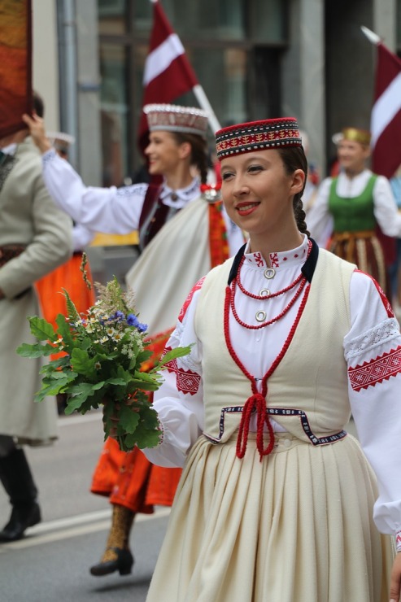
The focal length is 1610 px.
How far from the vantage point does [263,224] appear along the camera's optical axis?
3.93 metres

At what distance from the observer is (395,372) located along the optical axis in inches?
148

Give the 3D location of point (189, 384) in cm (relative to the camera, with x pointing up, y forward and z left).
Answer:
(-21, 414, 3)

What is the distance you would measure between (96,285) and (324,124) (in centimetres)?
2310

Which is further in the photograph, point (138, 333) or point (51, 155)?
point (51, 155)

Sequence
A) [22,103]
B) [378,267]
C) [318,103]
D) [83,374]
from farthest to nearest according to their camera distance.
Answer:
[318,103] > [378,267] > [22,103] > [83,374]

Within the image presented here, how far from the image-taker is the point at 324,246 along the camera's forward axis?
1343 centimetres

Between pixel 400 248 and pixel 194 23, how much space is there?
20.1ft

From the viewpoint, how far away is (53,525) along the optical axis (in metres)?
8.13

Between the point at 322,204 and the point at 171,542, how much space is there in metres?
9.36

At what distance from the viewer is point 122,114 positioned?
877 inches

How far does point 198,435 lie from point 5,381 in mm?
3472

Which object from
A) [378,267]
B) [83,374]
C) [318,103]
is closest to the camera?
[83,374]

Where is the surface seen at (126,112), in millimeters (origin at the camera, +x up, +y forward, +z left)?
(2616, 22363, 1028)

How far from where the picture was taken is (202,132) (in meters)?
7.52

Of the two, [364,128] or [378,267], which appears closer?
[378,267]

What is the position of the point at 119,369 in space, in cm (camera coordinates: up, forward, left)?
(-16, 372, 19)

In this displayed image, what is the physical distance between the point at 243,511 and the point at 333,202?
9286 millimetres

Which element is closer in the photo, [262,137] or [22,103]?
[262,137]

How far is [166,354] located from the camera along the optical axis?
3.91 m

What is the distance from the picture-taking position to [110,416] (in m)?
3.77

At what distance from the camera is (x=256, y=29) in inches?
981

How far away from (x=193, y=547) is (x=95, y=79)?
17029 mm
